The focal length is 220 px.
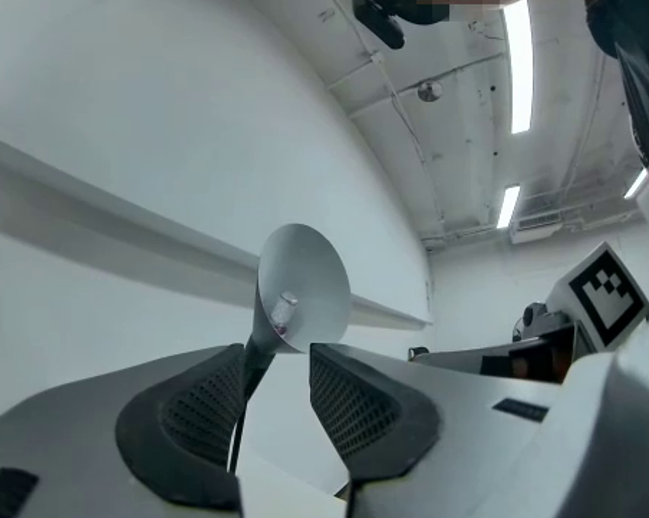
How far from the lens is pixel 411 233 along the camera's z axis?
3.298m

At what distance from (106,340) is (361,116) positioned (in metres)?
2.267

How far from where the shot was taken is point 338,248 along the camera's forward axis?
1.121 meters

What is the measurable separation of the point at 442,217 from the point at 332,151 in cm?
275.6

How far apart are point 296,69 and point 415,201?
2502 mm

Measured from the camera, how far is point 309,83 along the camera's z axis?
1210mm

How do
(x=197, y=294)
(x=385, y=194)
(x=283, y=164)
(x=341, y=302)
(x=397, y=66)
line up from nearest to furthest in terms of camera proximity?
(x=341, y=302), (x=197, y=294), (x=283, y=164), (x=397, y=66), (x=385, y=194)

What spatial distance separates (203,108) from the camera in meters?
0.512

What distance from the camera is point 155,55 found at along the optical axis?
0.359 metres

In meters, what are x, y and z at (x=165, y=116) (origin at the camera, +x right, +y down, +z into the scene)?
(-0.411, -0.382, 0.408)

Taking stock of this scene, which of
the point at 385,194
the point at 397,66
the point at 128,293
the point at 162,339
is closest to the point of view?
the point at 128,293

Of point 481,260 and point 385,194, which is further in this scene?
point 481,260

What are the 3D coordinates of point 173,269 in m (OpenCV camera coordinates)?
(-0.445, 0.038, 0.545)

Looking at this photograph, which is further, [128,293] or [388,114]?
[388,114]

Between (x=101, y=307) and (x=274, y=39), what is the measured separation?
1650 mm

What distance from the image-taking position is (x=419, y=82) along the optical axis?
137.5 cm

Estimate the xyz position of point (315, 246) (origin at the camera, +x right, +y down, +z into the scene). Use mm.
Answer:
(-11, -16, 270)

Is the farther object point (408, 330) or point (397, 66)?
point (408, 330)

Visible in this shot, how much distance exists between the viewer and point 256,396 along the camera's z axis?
73.7 centimetres

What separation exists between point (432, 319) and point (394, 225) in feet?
10.005

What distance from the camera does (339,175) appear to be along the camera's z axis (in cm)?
130.3

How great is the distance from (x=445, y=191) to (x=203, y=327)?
3569mm

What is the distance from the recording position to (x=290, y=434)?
85.7 cm
